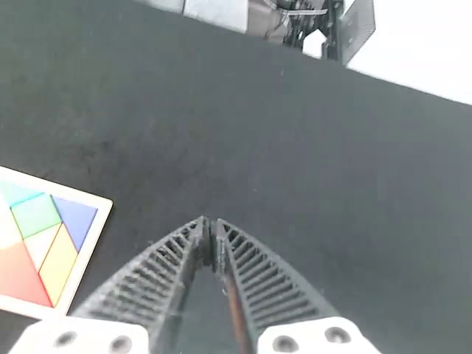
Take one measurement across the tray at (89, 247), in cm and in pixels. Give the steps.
Actual size ~ 12.3 cm
Edge pixels: (17, 313), (56, 184)
Size in the image = sqrt((56 - 17)**2 + (313 - 184)**2) = 135 px
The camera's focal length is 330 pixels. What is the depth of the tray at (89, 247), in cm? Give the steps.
Depth = focal length * actual size / size in the image = 330 * 12.3 / 135 = 30.1 cm
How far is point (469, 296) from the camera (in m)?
0.395
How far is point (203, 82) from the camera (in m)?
0.447
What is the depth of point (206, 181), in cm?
39.0
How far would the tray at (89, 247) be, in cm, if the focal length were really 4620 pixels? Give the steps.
Depth = focal length * actual size / size in the image = 4620 * 12.3 / 135 = 420.9 cm
